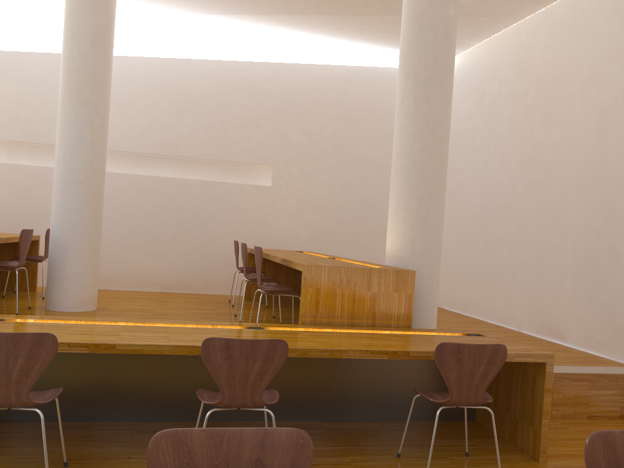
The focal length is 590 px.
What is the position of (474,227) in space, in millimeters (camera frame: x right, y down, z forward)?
(1878, -77, 6807)

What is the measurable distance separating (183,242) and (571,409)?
4.66 meters

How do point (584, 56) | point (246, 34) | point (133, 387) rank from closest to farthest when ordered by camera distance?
1. point (133, 387)
2. point (584, 56)
3. point (246, 34)

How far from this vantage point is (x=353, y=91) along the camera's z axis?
760 cm

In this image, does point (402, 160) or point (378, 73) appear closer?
point (402, 160)

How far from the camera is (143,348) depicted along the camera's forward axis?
109 inches

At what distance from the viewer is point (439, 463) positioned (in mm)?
3144

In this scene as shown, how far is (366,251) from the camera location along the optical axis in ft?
25.1

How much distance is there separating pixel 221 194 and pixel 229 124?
86cm

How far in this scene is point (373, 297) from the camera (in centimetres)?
385

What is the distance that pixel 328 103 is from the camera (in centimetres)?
753

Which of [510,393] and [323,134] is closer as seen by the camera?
[510,393]

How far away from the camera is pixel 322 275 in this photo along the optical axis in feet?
12.4

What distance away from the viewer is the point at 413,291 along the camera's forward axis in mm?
3908

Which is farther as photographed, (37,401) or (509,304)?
(509,304)

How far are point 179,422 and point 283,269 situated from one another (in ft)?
11.4

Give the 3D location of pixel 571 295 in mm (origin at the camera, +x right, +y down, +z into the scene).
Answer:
(2232, 532, 5055)

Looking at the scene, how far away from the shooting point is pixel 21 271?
6271 millimetres

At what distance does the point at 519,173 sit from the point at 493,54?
1562 mm

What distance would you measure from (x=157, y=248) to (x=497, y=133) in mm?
4137

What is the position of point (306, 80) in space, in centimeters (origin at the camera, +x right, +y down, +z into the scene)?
(-7, -194, 746)

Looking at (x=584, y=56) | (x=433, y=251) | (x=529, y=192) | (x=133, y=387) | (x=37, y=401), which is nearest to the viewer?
(x=37, y=401)

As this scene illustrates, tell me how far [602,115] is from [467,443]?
120 inches
